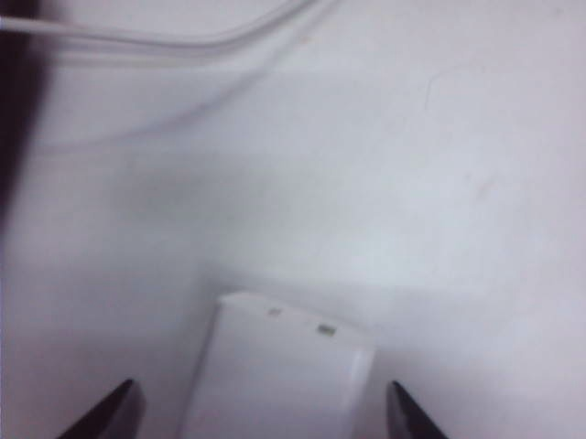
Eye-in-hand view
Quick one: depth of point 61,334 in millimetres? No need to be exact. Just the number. 136
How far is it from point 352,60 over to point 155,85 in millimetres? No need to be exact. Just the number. 66
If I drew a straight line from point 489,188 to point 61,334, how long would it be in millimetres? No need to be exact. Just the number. 142
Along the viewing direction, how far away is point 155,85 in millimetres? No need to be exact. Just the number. 140
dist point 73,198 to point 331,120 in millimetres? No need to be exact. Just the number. 90
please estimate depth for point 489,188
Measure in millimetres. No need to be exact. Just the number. 123
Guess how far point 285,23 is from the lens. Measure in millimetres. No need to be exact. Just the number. 136
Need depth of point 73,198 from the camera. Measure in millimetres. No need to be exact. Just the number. 140
